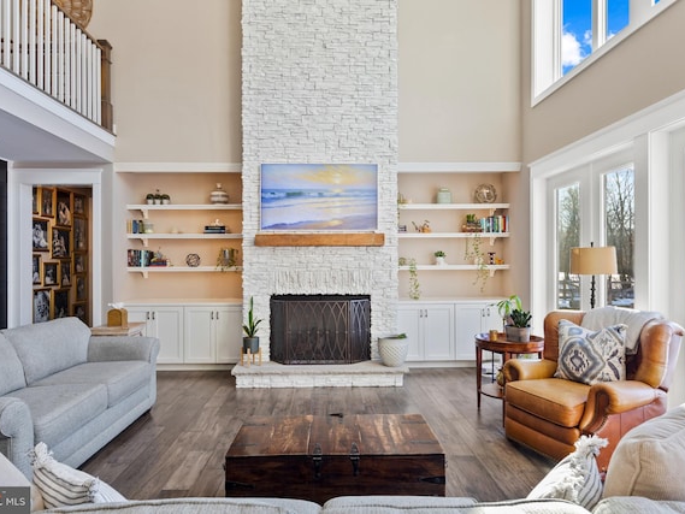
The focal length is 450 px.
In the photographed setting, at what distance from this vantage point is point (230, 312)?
536 centimetres

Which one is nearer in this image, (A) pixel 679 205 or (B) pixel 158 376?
(A) pixel 679 205

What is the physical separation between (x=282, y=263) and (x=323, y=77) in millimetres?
2182

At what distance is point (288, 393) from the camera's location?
460 centimetres

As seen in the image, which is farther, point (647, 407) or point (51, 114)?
point (51, 114)

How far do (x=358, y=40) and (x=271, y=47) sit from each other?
997 mm

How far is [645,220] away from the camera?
136 inches

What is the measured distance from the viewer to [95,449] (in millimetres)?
2940

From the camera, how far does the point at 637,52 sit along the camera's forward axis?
3526mm

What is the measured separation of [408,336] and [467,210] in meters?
1.94

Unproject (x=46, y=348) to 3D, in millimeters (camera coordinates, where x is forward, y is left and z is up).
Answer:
(3342, 2219, -685)

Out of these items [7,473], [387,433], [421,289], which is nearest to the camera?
[7,473]

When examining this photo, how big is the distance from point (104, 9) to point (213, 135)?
2.07 meters

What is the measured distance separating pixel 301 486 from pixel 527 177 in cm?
456

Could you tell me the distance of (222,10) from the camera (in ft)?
18.2

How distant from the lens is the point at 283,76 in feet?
17.0

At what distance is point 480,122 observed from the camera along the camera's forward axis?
571 cm

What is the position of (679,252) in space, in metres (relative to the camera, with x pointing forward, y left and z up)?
(3.32, -2.43, 0.03)

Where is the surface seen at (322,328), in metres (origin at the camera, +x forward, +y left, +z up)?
(5.10, 0.23, -0.80)

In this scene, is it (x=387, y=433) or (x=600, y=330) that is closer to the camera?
(x=387, y=433)

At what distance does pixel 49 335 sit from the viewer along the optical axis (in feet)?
11.3

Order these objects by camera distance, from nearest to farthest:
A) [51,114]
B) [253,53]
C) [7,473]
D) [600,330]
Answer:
[7,473]
[600,330]
[51,114]
[253,53]

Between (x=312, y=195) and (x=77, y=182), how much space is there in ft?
9.48
